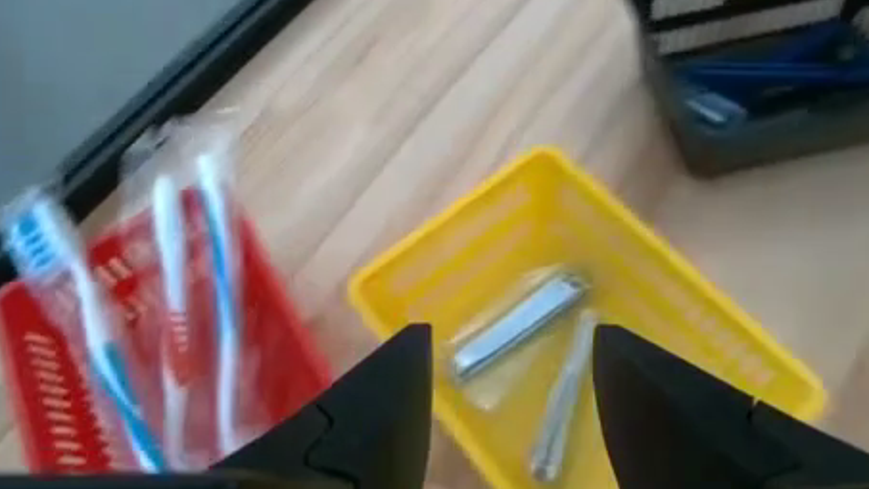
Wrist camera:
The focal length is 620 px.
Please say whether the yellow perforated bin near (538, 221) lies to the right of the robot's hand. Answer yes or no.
yes
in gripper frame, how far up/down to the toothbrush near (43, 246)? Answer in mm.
down 32 millimetres
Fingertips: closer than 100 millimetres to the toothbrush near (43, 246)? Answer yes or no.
no
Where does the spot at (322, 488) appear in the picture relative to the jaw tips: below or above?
below
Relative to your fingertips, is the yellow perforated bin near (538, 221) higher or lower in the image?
higher
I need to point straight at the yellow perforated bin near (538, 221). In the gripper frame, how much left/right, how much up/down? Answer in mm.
right 27 millimetres, down 35 millimetres
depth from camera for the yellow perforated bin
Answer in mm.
304 millimetres
